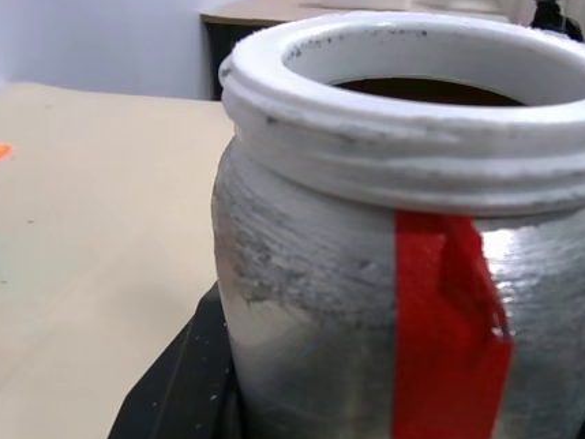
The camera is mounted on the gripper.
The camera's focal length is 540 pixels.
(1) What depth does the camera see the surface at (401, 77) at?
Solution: 6.9cm or so.
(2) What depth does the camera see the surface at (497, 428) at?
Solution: 5.2cm or so.
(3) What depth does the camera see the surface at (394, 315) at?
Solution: 5.2cm or so.
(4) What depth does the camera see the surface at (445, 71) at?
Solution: 6.8cm or so.
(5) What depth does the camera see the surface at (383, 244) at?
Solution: 5.2cm or so.
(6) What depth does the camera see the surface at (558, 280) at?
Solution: 5.2cm or so.
